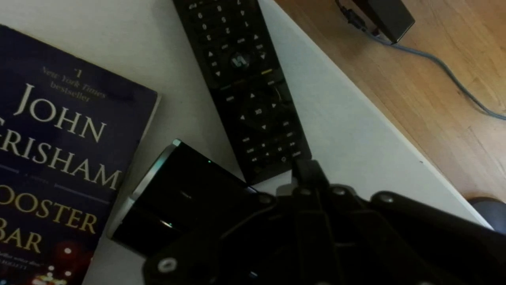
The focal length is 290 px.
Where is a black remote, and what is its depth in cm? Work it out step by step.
Position in the image: (223, 23)
Edge pixels: (210, 93), (280, 65)
Size in the image = √((280 - 210)² + (93 - 65)²) = 75 px
Real size ≈ 5.3 cm
Distance from the camera = focal length · real size / size in the image = 290 · 5.3 / 75 = 20.5 cm
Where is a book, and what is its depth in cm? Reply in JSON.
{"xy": [78, 111], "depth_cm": 19.1}
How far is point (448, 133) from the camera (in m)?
0.97
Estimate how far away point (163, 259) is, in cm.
8.7
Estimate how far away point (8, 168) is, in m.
0.19
